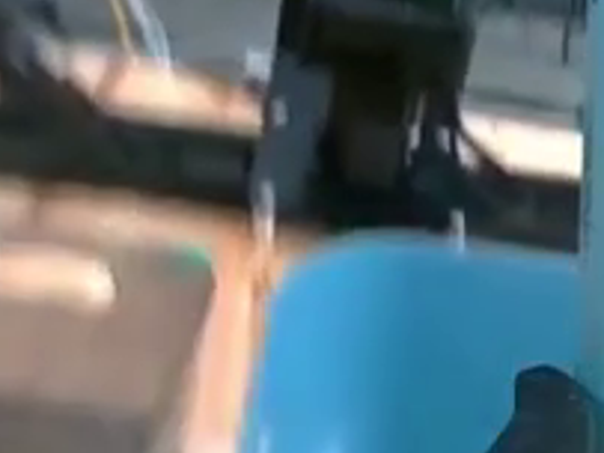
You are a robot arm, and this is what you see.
Would the spot at (287, 439) be more than 100 mm from the camera in this shot?
(A) No
(B) Yes
B
Judging from the image, how far is the spot at (304, 281) from the spot at (141, 433)?
(A) 91 mm
(B) 37 mm
(C) 58 mm
(D) 142 mm
D
Can you tell how far the spot at (304, 281) is from the camera?
(A) 615 mm
(B) 152 mm
(C) 306 mm
C
distance from camera to the spot at (596, 397)?
(A) 204 mm
(B) 43 mm
(C) 93 mm
C
Is the distance from the camera to the spot at (444, 129) greater than the distance to the spot at (563, 67)?
(A) Yes
(B) No
B
Report the depth value at the spot at (584, 371).
(A) 95 mm
(B) 65 mm
A
Give me the range from the camera to the spot at (141, 433).
(A) 414 mm
(B) 214 mm
(C) 801 mm
(D) 110 mm
A
